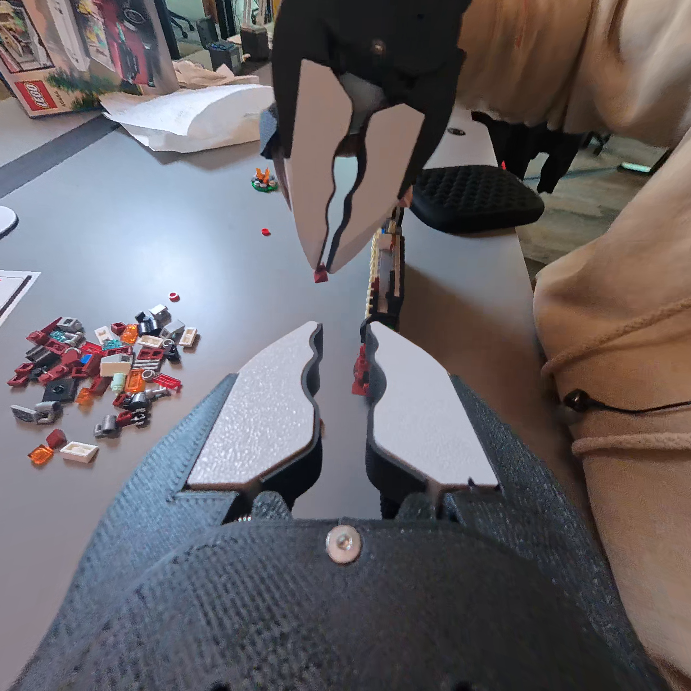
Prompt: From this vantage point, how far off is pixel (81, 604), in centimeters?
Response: The depth is 4.6 cm.

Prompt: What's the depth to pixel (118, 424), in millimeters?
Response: It's 183 mm away.

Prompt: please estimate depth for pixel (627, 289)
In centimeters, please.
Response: 18.7 cm, roughly.

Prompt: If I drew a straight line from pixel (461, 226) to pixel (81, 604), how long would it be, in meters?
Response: Looks like 0.390 m.

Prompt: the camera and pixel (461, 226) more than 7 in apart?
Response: yes

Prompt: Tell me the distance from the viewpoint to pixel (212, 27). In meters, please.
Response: Looks like 0.671 m.

